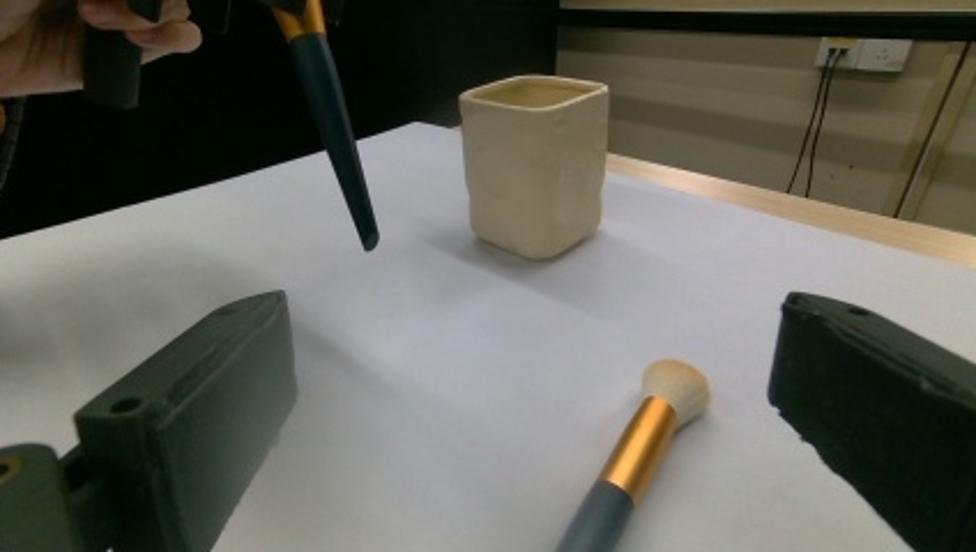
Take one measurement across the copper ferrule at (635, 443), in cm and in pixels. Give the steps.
Actual size ≈ 1.7 cm
Endpoints: (621, 436), (661, 458)
Size in the image = √((661 - 621)² + (458 - 436)²) = 46 px
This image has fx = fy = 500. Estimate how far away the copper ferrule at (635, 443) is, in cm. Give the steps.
Distance = focal length × actual size / size in the image = 500 × 1.7 / 46 = 18.5 cm
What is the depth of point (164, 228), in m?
0.441
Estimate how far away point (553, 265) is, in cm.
35.0
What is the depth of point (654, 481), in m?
0.203
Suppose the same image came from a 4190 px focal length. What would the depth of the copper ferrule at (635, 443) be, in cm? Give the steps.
Distance = focal length × actual size / size in the image = 4190 × 1.7 / 46 = 154.8 cm
